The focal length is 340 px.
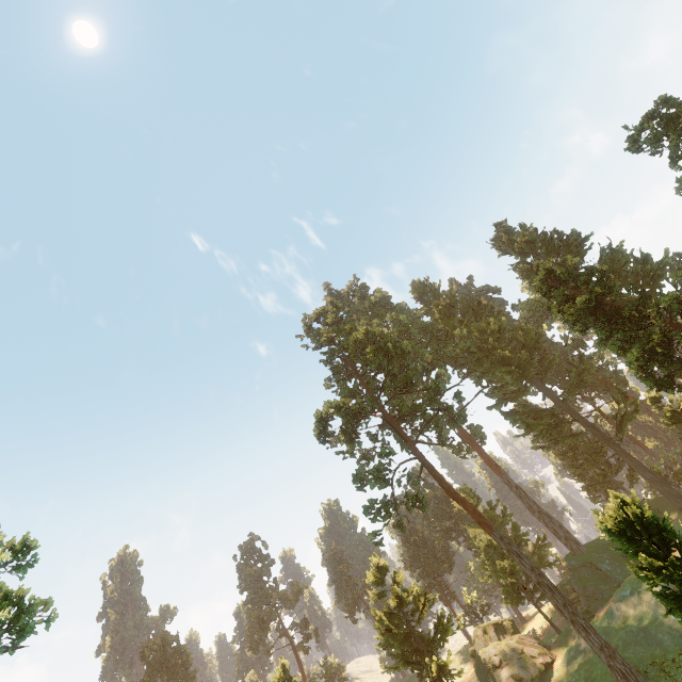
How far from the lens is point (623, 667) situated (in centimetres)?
2372

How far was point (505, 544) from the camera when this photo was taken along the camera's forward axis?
29453 mm

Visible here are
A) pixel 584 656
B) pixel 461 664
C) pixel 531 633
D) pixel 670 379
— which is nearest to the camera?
pixel 670 379

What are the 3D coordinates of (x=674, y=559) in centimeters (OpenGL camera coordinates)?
(1019, -670, -1044)

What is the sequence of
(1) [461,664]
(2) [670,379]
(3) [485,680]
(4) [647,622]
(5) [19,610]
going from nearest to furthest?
(5) [19,610] < (2) [670,379] < (4) [647,622] < (3) [485,680] < (1) [461,664]

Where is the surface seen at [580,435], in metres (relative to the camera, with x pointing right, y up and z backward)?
(32.56, -12.83, -46.41)

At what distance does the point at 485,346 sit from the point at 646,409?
2659cm

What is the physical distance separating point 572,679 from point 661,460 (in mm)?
32079

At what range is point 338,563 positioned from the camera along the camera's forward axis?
70.6m

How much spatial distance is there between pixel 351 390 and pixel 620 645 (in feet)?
106

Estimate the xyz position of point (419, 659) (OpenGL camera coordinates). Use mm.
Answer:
(8183, -33231, -35625)

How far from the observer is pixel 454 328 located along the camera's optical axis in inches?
2354

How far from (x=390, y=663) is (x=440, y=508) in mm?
38208

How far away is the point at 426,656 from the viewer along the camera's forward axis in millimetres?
33562

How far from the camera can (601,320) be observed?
84.5 ft

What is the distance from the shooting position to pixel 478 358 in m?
52.0

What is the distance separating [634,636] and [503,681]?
11.9 m

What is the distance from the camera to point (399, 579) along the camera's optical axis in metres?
38.4

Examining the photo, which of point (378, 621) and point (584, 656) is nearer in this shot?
point (584, 656)

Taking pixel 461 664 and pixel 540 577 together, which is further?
pixel 461 664

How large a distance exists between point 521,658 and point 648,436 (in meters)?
56.7

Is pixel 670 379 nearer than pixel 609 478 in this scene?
Yes

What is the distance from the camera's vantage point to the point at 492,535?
99.1 feet
